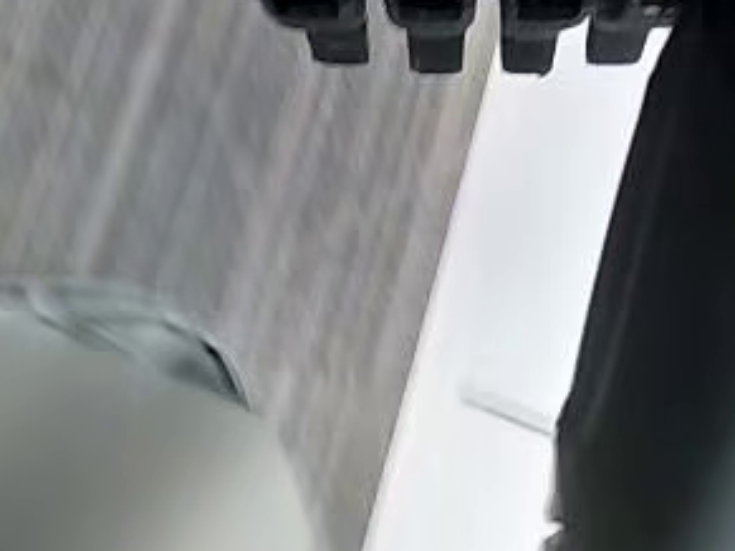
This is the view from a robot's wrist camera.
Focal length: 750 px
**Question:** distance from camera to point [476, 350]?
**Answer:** 0.571 meters.

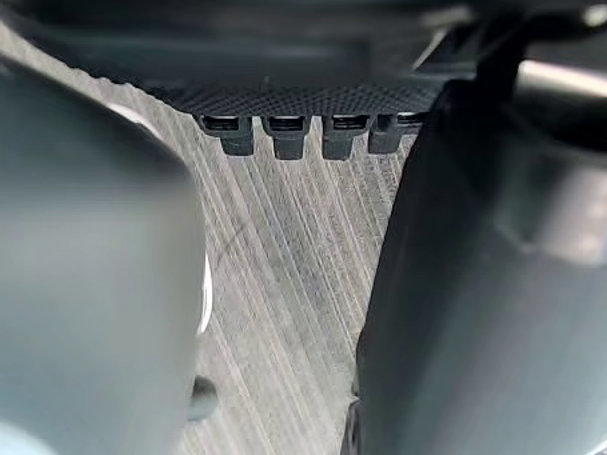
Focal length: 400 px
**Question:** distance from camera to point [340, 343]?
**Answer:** 0.728 meters.

